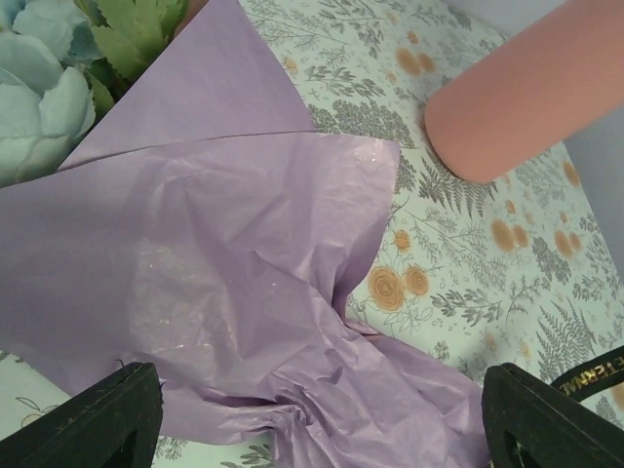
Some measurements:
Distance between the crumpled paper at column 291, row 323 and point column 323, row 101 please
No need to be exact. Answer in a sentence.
Measured point to point, the crumpled paper at column 291, row 323 and point column 323, row 101 are 0.25 m apart.
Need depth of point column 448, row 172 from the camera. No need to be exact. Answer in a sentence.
The range from the camera to point column 448, row 172 is 0.48 m.
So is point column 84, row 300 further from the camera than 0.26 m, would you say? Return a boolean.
False
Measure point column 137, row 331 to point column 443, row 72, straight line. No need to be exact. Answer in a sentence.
Point column 137, row 331 and point column 443, row 72 are 0.52 m apart.
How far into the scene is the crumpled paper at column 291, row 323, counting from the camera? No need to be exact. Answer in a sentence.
Measured from the camera, the crumpled paper at column 291, row 323 is 0.22 m away.
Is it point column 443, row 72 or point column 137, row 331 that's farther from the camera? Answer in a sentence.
Depth comparison of point column 443, row 72 and point column 137, row 331: the farther is point column 443, row 72.
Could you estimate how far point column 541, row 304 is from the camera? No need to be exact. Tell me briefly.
Point column 541, row 304 sits 0.49 m from the camera.
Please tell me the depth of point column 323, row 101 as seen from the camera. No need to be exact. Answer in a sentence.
Point column 323, row 101 lies at roughly 0.40 m from the camera.
